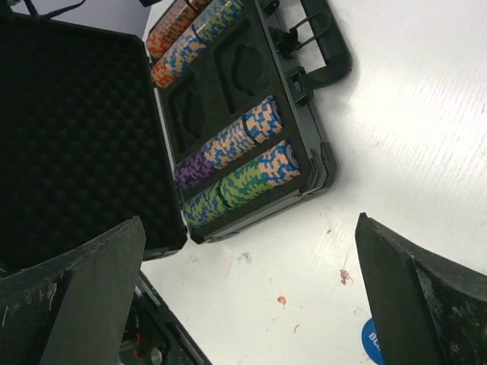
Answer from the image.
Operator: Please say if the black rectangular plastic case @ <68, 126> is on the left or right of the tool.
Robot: left
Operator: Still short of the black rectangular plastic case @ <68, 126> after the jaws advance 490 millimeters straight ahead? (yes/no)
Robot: no
